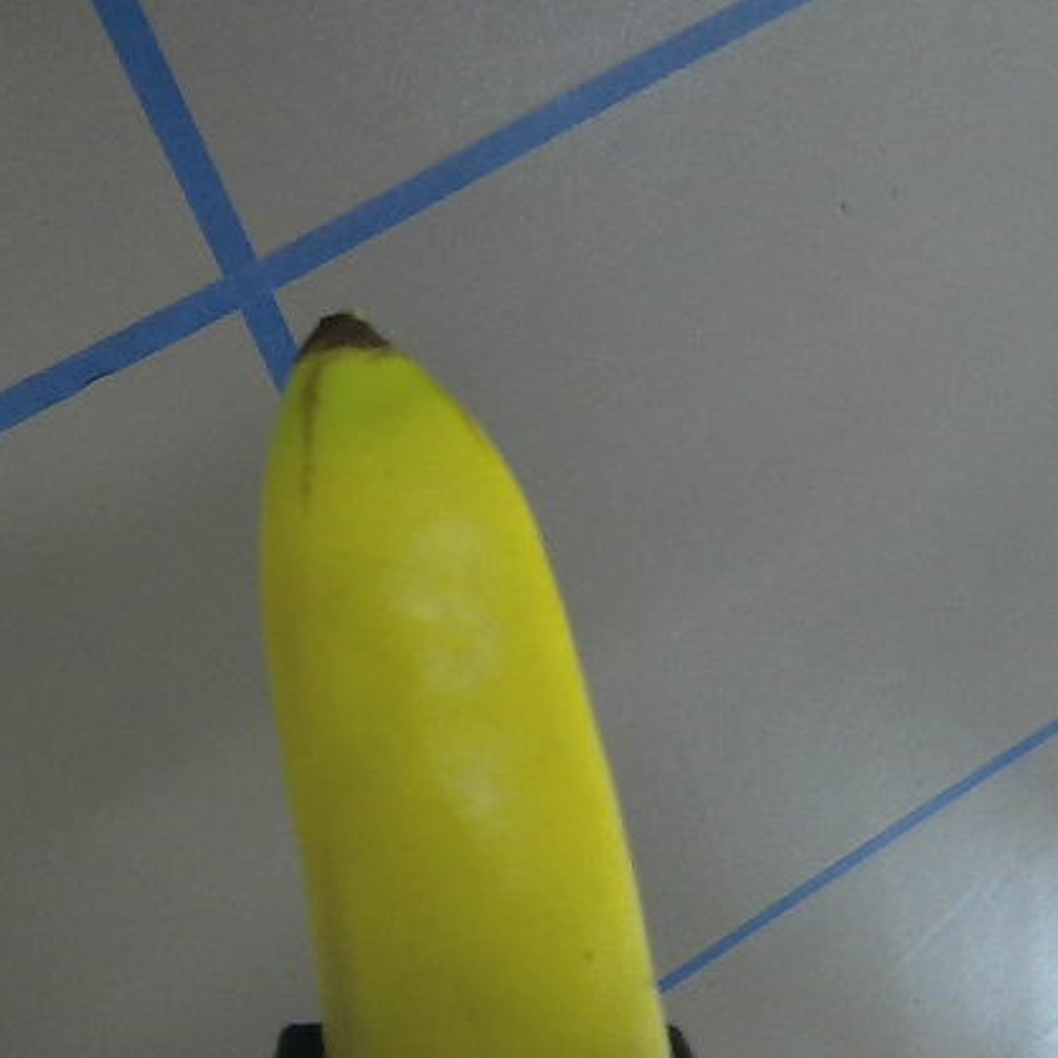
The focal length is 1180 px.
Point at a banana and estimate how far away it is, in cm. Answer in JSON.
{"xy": [475, 904], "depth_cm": 11.7}
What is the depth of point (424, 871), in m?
0.118
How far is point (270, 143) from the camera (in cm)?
29.8
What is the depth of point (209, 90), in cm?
28.7
